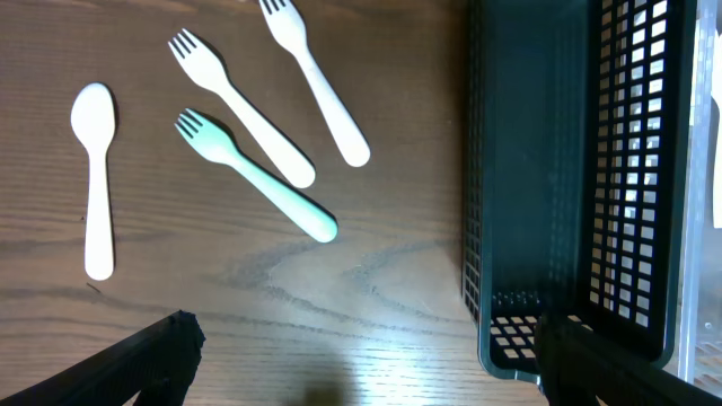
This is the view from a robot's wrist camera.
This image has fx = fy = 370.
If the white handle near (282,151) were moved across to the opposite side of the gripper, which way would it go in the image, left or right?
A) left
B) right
B)
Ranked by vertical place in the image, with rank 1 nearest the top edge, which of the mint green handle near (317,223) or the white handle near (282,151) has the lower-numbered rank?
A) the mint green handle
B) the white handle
B)
